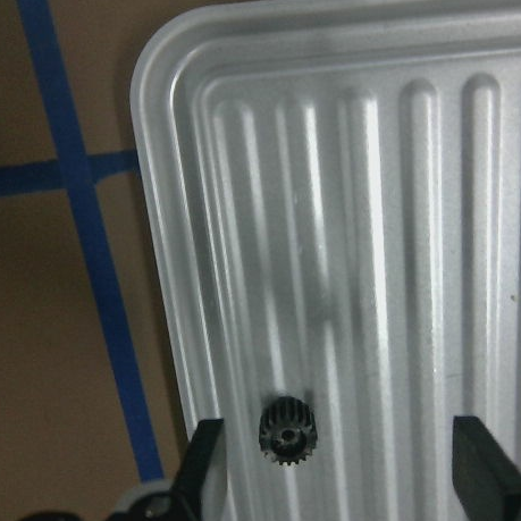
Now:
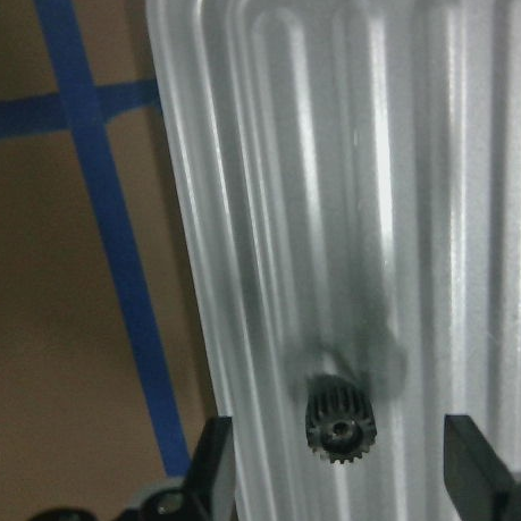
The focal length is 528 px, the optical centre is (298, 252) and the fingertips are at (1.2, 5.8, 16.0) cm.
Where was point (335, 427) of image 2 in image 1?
[283, 433]
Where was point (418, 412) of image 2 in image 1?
[353, 421]
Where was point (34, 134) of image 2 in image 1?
[36, 191]
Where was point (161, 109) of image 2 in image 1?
[140, 174]
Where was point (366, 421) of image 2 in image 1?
[308, 428]
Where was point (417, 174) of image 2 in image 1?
[345, 225]
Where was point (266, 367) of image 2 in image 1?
[226, 384]
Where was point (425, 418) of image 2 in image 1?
[359, 426]
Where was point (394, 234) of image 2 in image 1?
[329, 273]
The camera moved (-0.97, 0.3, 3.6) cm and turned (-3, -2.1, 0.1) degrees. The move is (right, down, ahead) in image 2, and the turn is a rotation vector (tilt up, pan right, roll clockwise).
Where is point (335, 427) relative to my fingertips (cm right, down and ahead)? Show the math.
Match in image 1: (283, 433)
Lens distortion: small
Corrected for the turn = (283, 433) rotated by (3, 2.1, -0.1) degrees = (303, 403)
Parallax in x = 303 − 335 = -32 px
Pixels from centre = 303 − 298 = 5 px
Depth = (focal length × move right − pixels from centre × move ahead) / parallax = (528 × (-0.97) − 5 × 3.6) / (-32) = (-512.16 − 18) / (-32) = -530.16 / (-32) = 16.6 cm
Right of the camera = (x − centre x) × depth / focal length = (335 − 298) × 16.6 / 528 = 1.2 cm
Down from the camera = (y − centre y) × depth / focal length = (427 − 252) × 16.6 / 528 = 5.5 cm
From the fingertips = (right, down, depth) − fingertips = (1.2, 5.5, 16.6) − (1.2, 5.8, 16.0) = (0.0, -0.3, 0.6) cm
Between the fingers? maybe
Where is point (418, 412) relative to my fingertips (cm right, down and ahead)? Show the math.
Match in image 1: (353, 421)
Lens distortion: small
Corrected for the turn = (353, 421) rotated by (3, 2.1, -0.1) degrees = (372, 392)
Parallax in x = 372 − 418 = -46 px
Pixels from centre = 372 − 298 = 74 px
Depth = (focal length × move right − pixels from centre × move ahead) / parallax = (528 × (-0.97) − 74 × 3.6) / (-46) = (-512.16 − 266.4) / (-46) = -778.56 / (-46) = 16.9 cm
Right of the camera = (x − centre x) × depth / focal length = (418 − 298) × 16.9 / 528 = 3.8 cm
Down from the camera = (y − centre y) × depth / focal length = (412 − 252) × 16.9 / 528 = 5.1 cm
From the fingertips = (right, down, depth) − fingertips = (3.8, 5.1, 16.9) − (1.2, 5.8, 16.0) = (2.6, -0.7, 0.9) cm
Between the fingers? maybe
